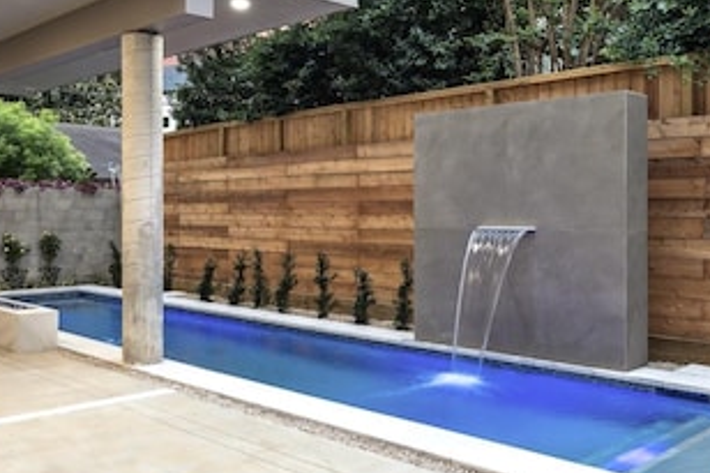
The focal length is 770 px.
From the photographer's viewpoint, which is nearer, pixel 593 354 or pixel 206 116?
pixel 593 354

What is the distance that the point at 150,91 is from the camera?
631 cm

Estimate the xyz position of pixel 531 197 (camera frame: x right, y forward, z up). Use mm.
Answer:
(1527, 6608, 342)

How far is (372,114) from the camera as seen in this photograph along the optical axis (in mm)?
9052

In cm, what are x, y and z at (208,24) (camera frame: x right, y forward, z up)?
(-135, 714, 197)

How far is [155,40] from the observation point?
6342 mm

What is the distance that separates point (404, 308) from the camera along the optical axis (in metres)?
8.36

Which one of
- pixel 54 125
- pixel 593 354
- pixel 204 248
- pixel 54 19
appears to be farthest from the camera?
pixel 54 125

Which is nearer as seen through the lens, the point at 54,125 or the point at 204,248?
the point at 204,248

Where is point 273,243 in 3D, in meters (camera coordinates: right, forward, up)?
(-1.09, 10.34, -0.09)

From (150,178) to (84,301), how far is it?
6224 millimetres

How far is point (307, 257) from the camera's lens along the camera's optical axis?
9834 millimetres

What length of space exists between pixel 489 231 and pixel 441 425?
2312 millimetres

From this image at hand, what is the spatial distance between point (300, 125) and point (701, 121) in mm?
5257

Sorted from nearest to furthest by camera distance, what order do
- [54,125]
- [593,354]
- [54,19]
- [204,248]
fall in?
[593,354]
[54,19]
[204,248]
[54,125]

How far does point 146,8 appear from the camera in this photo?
601cm

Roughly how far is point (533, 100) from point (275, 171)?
14.1 ft

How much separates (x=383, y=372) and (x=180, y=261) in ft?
20.1

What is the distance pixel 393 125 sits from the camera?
8800 mm

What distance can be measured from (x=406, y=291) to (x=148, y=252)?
3092 mm

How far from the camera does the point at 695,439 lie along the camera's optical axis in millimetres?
4673

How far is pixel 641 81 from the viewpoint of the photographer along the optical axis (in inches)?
258

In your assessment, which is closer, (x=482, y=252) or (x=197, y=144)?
(x=482, y=252)
